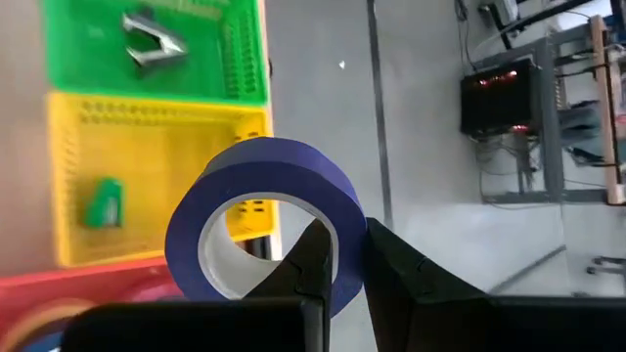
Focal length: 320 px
- the yellow basket at [156, 186] vs point [514, 68] farther: point [514, 68]
- point [456, 32] vs the green basket at [152, 49] farther: point [456, 32]
- the blue tape roll at [261, 211] vs point [558, 70] farther: point [558, 70]
- point [334, 187] vs the orange basket at [98, 284] farther: the orange basket at [98, 284]
- point [273, 75] vs point [521, 137] farther: point [521, 137]
- point [596, 250] depth from viewpoint: 3.88 meters
